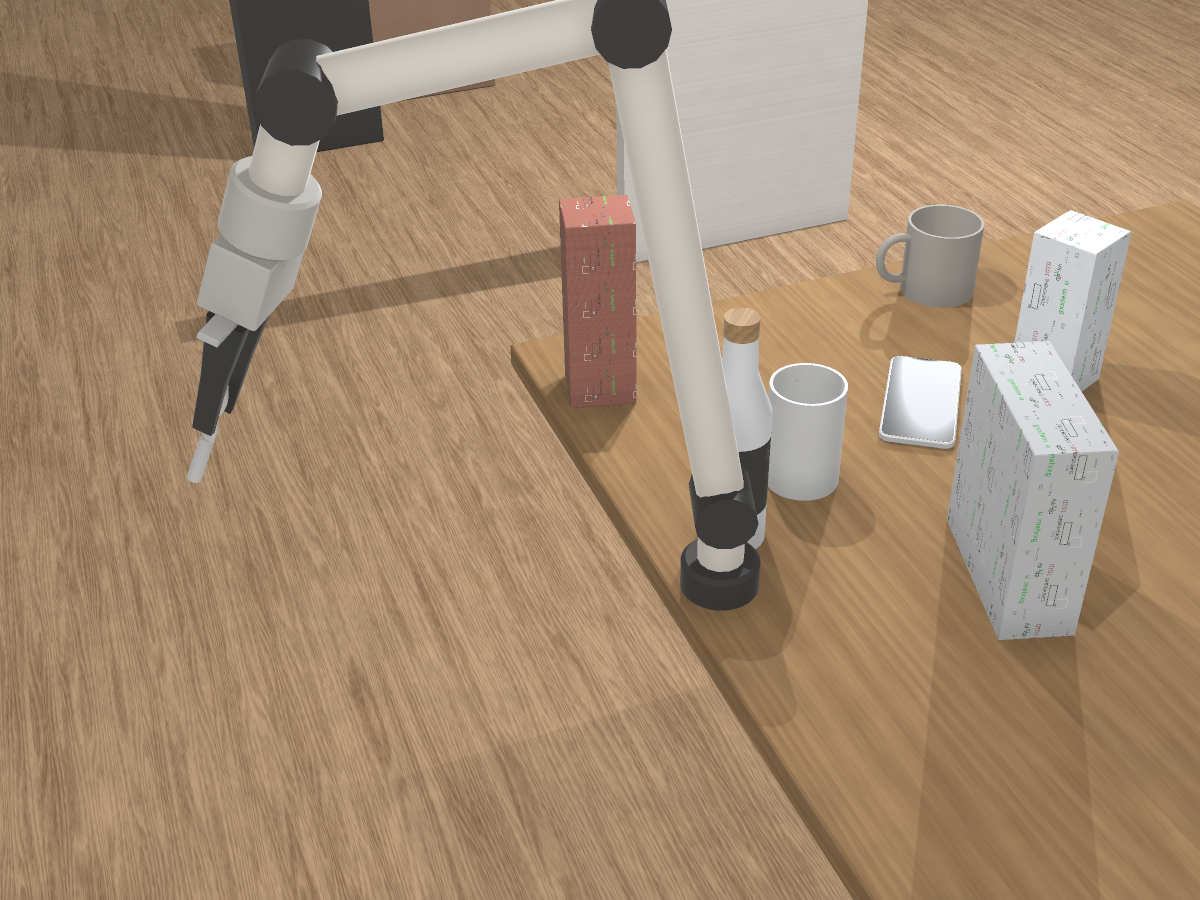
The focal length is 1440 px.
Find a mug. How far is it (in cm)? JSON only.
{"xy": [806, 430], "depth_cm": 131.3}
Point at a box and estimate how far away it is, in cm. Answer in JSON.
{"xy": [599, 299], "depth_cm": 141.9}
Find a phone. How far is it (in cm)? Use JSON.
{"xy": [921, 402], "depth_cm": 147.6}
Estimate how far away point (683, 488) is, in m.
1.378
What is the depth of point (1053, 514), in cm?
112.5
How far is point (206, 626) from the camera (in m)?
2.180
